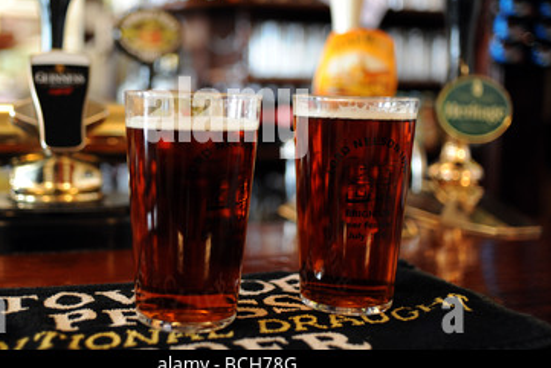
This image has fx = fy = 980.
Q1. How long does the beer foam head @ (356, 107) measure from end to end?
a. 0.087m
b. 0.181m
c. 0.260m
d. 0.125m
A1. a

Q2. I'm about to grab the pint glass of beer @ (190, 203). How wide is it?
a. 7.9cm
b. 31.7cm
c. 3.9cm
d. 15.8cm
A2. a

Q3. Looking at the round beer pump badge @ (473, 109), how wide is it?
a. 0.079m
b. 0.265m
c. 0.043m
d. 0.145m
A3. a

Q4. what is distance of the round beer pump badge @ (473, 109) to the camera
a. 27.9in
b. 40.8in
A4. b

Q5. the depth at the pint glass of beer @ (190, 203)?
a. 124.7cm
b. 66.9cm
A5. b

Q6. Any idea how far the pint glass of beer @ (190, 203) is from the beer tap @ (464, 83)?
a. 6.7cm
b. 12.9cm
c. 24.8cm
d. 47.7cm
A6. d

